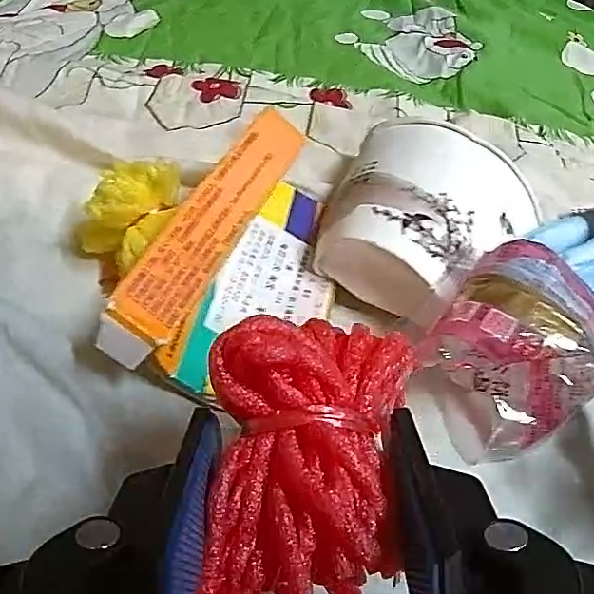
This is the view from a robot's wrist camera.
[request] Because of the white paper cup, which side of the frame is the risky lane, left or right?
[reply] right
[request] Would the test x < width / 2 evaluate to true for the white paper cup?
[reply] no
